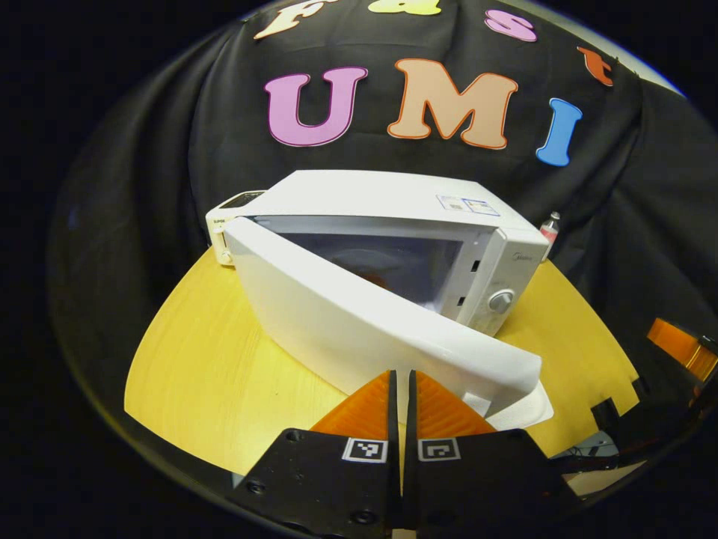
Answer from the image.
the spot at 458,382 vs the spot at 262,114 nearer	The spot at 458,382
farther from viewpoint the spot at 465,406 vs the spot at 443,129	The spot at 443,129
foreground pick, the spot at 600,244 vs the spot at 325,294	The spot at 325,294
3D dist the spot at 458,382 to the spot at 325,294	10.7 centimetres
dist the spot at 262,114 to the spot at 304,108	14.5 centimetres
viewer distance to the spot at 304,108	52.8 centimetres
